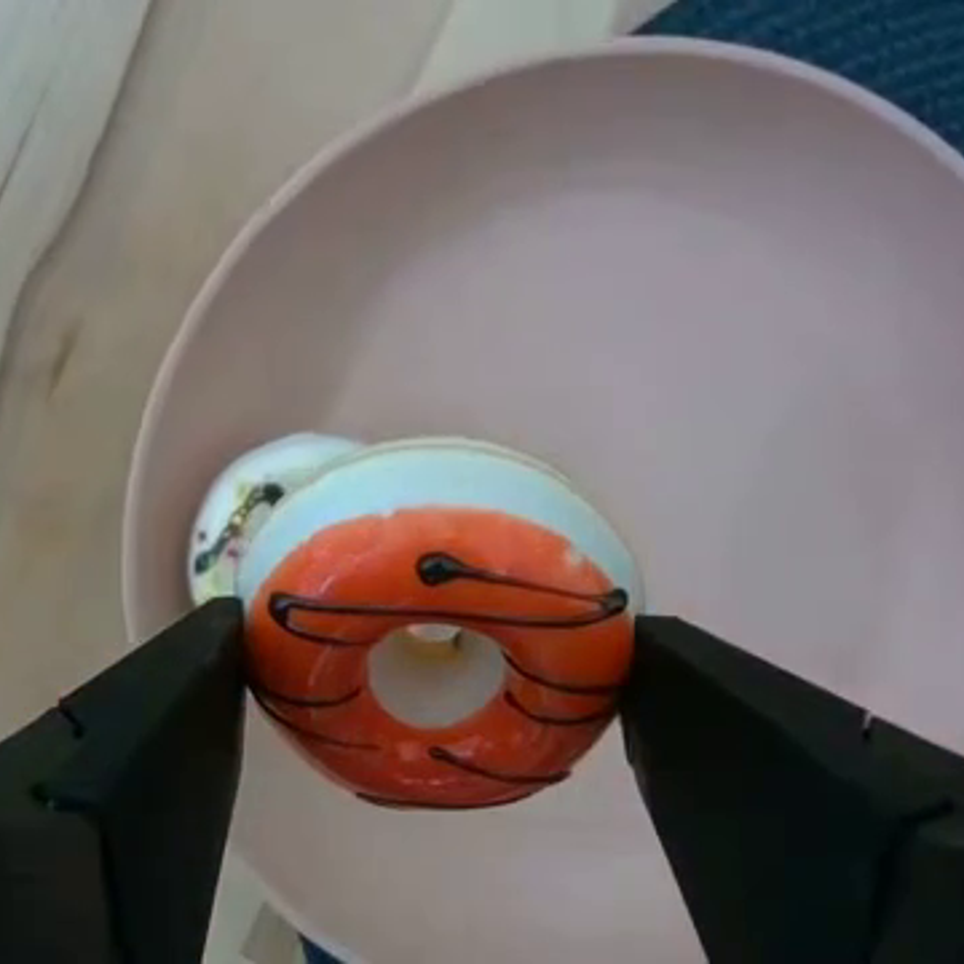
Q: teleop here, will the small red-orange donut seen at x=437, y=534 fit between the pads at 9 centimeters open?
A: Yes
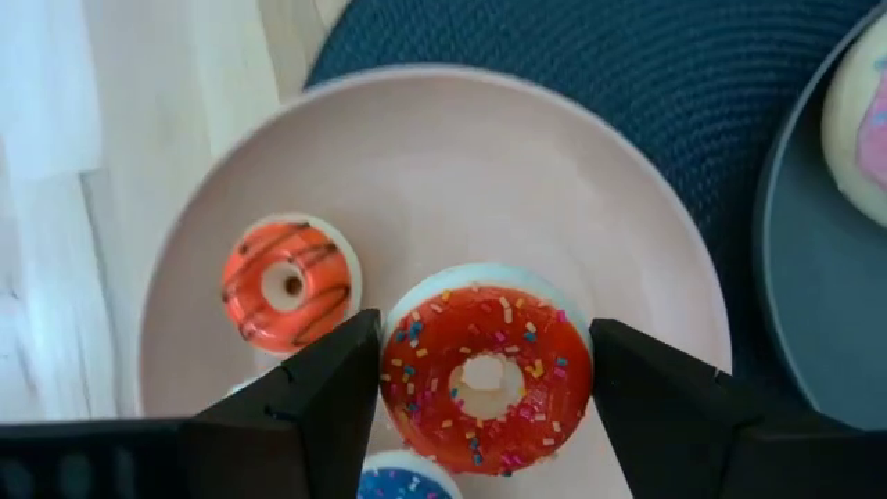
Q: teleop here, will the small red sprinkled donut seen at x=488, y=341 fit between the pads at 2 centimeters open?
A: No
